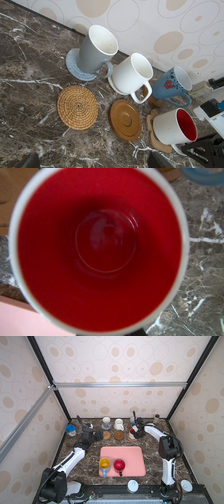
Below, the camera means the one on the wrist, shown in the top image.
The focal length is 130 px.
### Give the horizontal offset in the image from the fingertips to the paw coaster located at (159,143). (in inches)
7.9 inches to the right

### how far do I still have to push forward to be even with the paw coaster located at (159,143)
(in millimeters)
approximately 207 millimeters

